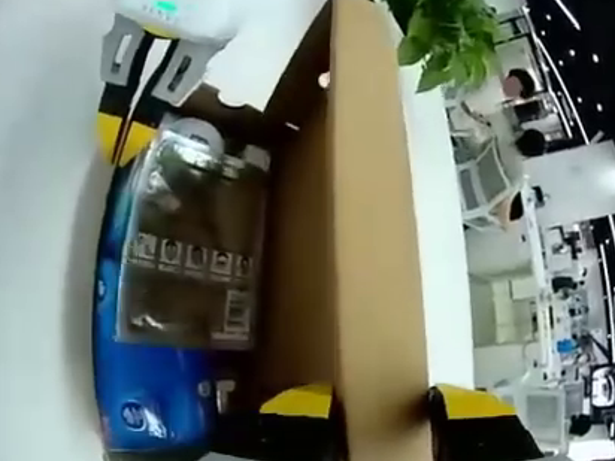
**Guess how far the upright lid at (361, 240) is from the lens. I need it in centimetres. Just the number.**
9.8

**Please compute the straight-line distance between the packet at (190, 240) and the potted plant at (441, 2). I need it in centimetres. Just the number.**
56.2

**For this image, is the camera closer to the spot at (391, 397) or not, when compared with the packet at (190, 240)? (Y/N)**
Y

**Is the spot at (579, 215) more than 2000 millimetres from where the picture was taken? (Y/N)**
Y

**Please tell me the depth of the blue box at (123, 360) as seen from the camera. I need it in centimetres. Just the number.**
17.7

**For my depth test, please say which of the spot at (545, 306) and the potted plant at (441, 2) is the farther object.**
spot at (545, 306)

